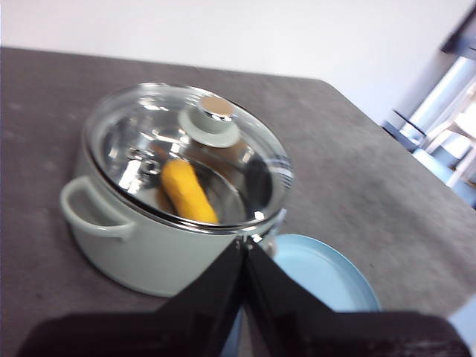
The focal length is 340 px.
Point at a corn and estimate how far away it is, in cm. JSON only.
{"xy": [189, 192], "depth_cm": 41.7}
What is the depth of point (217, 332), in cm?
7.9
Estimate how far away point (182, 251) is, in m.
0.317
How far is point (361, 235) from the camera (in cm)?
61.5
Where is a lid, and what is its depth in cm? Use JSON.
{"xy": [195, 141], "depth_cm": 38.2}
